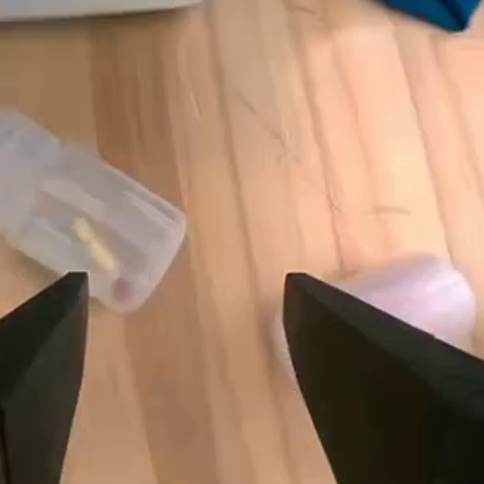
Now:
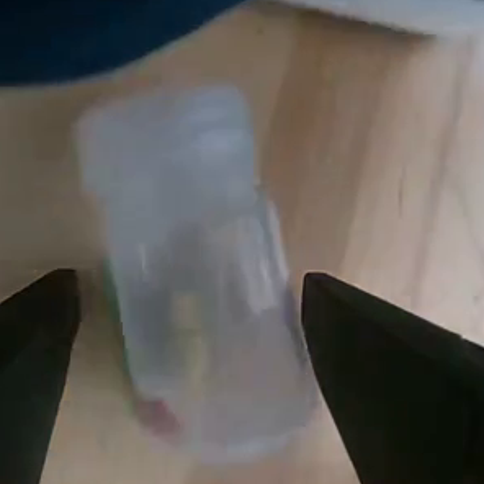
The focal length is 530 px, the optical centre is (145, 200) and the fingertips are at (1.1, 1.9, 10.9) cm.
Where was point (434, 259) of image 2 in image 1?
[238, 145]
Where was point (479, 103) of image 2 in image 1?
[230, 38]
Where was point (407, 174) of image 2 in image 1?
[199, 98]
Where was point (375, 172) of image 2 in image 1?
[177, 103]
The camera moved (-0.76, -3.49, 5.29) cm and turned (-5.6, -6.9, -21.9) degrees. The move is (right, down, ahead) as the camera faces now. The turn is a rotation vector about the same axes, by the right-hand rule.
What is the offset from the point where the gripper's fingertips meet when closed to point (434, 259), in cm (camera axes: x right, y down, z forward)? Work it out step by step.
Same point in image 1: (238, 145)
Lens distortion: small
Corrected for the turn = (238, 145) rotated by (5.6, 6.9, 21.9) degrees = (330, 144)
Parallax in y = 144 - 259 = -115 px
Pixels from centre = 144 - 200 = -56 px
Depth = (focal length × move down - pixels from centre × move ahead) / parallax = (530 × (-3.49) - (-56) × 5.29) / (-115) = (-1849.7 - (-296.24)) / (-115) = -1553.46 / (-115) = 13.5 cm
Right of the camera = (x - centre x) × depth / focal length = (434 - 145) × 13.5 / 530 = 7.4 cm
Down from the camera = (y - centre y) × depth / focal length = (259 - 200) × 13.5 / 530 = 1.5 cm
From the fingertips = (right, down, depth) - fingertips = (7.4, 1.5, 13.5) - (1.1, 1.9, 10.9) = (6.3, -0.4, 2.6) cm
Between the fingers? no
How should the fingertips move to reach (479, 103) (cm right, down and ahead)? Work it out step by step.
Same point in image 1: (230, 38)
Lens distortion: small
Corrected for the turn = (230, 38) rotated by (5.6, 6.9, 21.9) degrees = (369, 34)
Parallax in x = 369 - 479 = -110 px
Pixels from centre = 369 - 145 = 224 px
Depth = (focal length × move right - pixels from centre × move ahead) / parallax = (530 × (-0.76) - 224 × 5.29) / (-110) = (-402.8 - 1184.96) / (-110) = -1587.76 / (-110) = 14.4 cm
Right of the camera = (x - centre x) × depth / focal length = (479 - 145) × 14.4 / 530 = 9.1 cm
Down from the camera = (y - centre y) × depth / focal length = (103 - 200) × 14.4 / 530 = -2.6 cm
From the fingertips = (right, down, depth) - fingertips = (9.1, -2.6, 14.4) - (1.1, 1.9, 10.9) = (8.0, -4.5, 3.5) cm
Between the fingers? no
